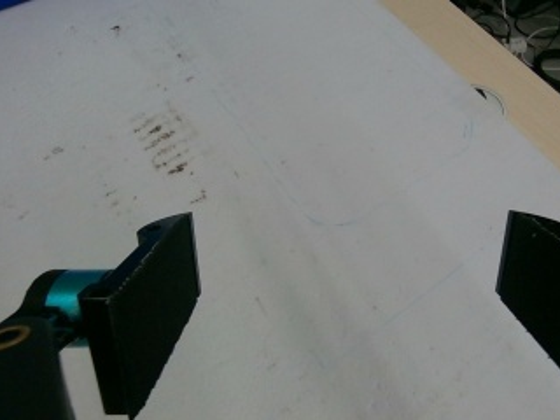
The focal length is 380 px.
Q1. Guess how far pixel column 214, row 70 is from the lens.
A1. 354 millimeters

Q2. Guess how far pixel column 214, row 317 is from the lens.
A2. 259 millimeters

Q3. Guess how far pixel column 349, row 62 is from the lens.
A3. 352 millimeters

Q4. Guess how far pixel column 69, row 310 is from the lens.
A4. 73 millimeters

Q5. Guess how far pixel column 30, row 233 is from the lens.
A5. 292 millimeters

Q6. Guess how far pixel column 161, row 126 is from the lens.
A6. 329 millimeters

